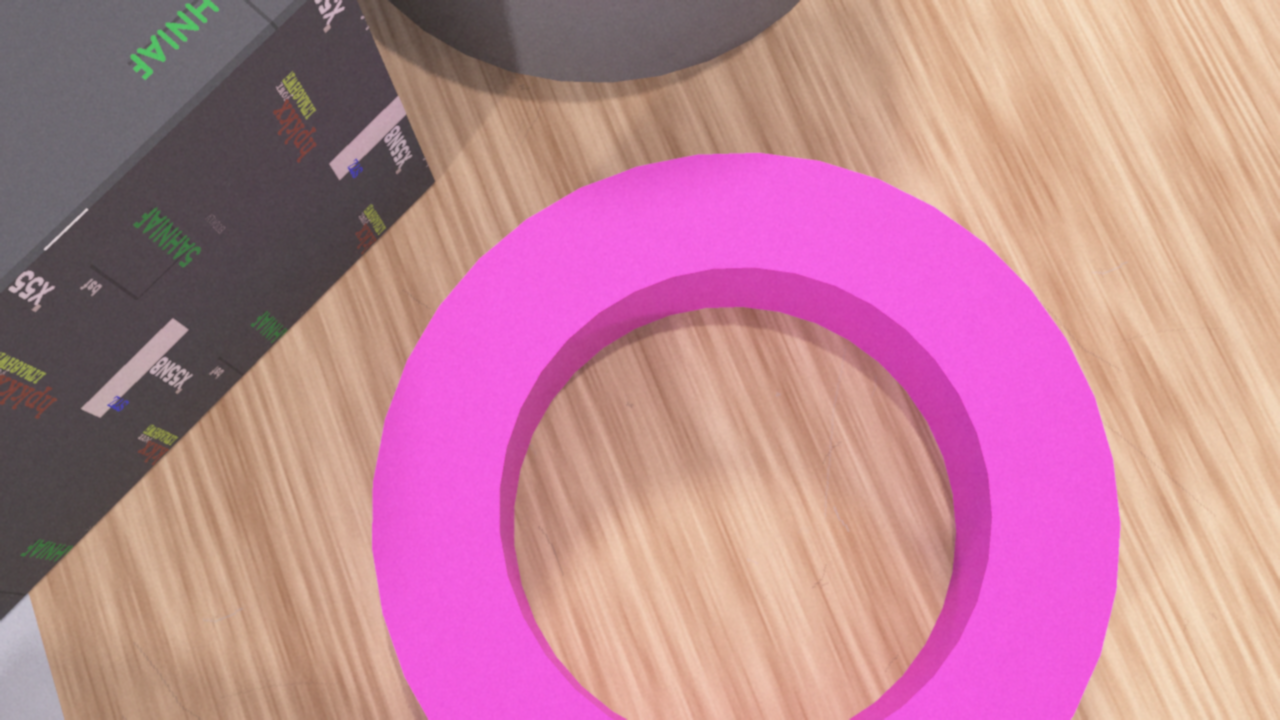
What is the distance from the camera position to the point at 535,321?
0.683 ft

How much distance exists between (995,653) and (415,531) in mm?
90

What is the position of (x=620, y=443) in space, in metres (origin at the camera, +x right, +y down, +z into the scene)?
(-0.003, 0.015, 0.228)

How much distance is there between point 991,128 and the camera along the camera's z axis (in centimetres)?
24.1

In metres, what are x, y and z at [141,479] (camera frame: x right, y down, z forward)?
(-0.086, 0.021, 0.227)

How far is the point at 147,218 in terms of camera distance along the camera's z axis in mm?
169

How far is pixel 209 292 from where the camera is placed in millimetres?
198

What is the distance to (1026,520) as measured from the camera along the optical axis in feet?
0.659

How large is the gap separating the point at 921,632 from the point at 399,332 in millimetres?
104

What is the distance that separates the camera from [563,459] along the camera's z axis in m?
0.227

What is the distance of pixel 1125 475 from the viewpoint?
226mm

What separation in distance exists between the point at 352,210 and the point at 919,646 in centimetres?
12.0

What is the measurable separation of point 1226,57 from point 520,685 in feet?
0.565

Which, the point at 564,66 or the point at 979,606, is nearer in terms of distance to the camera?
the point at 979,606

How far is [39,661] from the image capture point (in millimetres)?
220

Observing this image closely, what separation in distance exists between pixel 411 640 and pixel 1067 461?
10.4 centimetres

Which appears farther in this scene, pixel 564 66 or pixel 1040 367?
pixel 564 66

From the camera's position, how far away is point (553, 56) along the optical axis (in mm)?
234

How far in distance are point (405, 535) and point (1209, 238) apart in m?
0.151

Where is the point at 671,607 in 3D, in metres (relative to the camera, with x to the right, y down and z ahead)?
(0.005, 0.042, 0.222)
